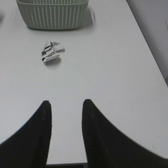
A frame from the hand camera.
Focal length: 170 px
Q1. Align with the waste paper located at x=51, y=52: left or right?
A1. My answer: left.

Q2. The waste paper located at x=51, y=52 — how far ahead of the fingertips along the approach axis?
A2. Roughly 32.1 centimetres ahead of the tips.

